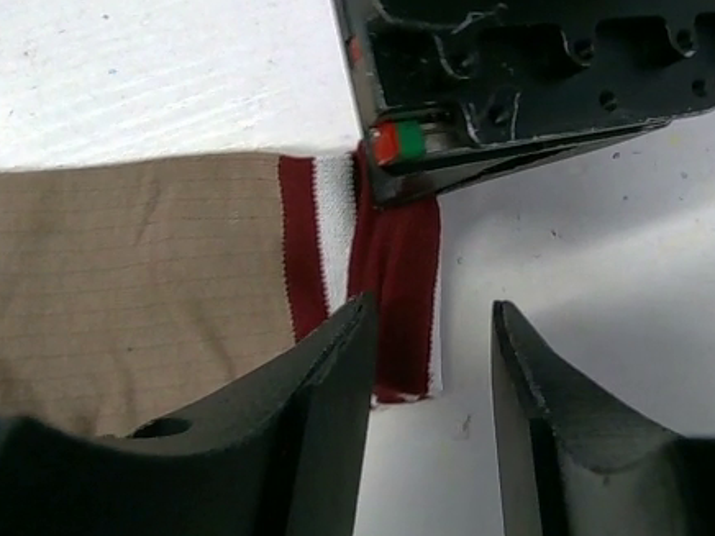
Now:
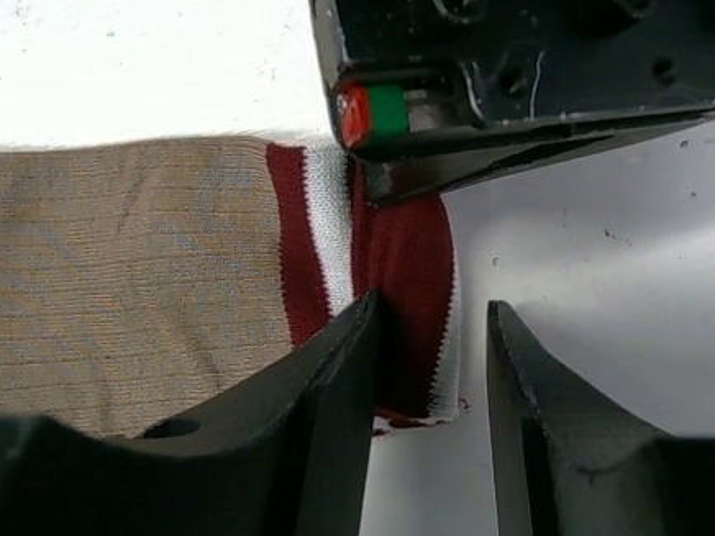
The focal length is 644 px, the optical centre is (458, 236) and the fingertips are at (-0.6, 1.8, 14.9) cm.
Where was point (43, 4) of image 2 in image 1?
[49, 45]
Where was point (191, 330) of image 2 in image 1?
[205, 322]
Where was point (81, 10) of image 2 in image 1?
[84, 50]
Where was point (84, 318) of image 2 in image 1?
[108, 315]
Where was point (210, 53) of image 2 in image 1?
[208, 83]
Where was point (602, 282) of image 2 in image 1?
[551, 274]
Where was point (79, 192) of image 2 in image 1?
[100, 204]
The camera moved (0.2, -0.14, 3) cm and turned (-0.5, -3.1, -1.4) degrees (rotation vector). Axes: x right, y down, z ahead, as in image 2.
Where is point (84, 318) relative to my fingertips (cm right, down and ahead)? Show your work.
Match in image 1: (108, 315)
Lens distortion: small
With the camera's turn undone = (108, 315) rotated by (0.5, 3.1, 1.4) degrees = (151, 299)
Parallax in x = 151 - 84 = 67 px
Pixels from centre = 151 - 458 = -307 px
Depth = (focal length * move right - pixels from centre * move ahead) / parallax = (644 * 0.2 - (-307) * 3) / 67 = (128.8 - (-921)) / 67 = 1049.8 / 67 = 15.7 cm
Right of the camera = (x - centre x) * depth / focal length = (84 - 458) * 15.7 / 644 = -9.1 cm
Down from the camera = (y - centre y) * depth / focal length = (318 - 236) * 15.7 / 644 = 2.0 cm
From the fingertips = (right, down, depth) - fingertips = (-9.1, 2.0, 15.7) - (-0.6, 1.8, 14.9) = (-8.5, 0.2, 0.8) cm
Is that point where the fingertips would close? no
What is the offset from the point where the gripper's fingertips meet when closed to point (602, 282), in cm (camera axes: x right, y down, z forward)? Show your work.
Match in image 1: (551, 274)
Lens distortion: small
With the camera's turn undone = (551, 274) rotated by (0.5, 3.1, 1.4) degrees = (586, 271)
Parallax in x = 586 - 602 = -16 px
Pixels from centre = 586 - 458 = 128 px
Depth = (focal length * move right - pixels from centre * move ahead) / parallax = (644 * 0.2 - 128 * 3) / (-16) = (128.8 - 384) / (-16) = -255.2 / (-16) = 15.9 cm
Right of the camera = (x - centre x) * depth / focal length = (602 - 458) * 15.9 / 644 = 3.6 cm
Down from the camera = (y - centre y) * depth / focal length = (282 - 236) * 15.9 / 644 = 1.1 cm
From the fingertips = (right, down, depth) - fingertips = (3.6, 1.1, 15.9) - (-0.6, 1.8, 14.9) = (4.2, -0.7, 1.0) cm
Is that point where the fingertips would close? maybe
